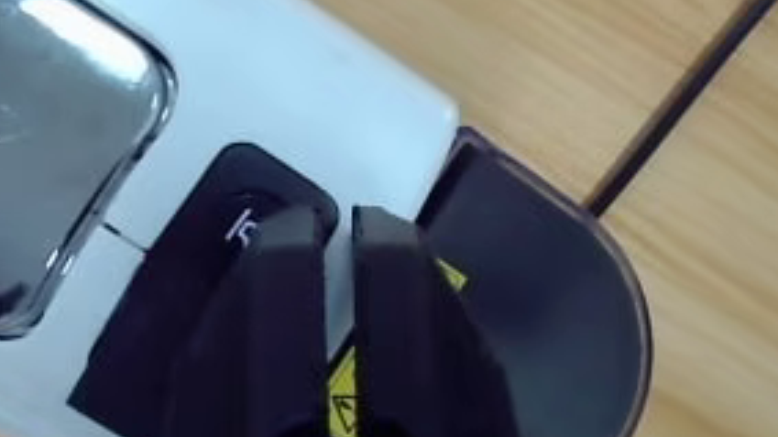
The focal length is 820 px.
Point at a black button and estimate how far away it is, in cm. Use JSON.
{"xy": [243, 188], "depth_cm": 11.9}
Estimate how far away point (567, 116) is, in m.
0.340
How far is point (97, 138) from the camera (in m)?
0.117
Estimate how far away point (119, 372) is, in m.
0.123
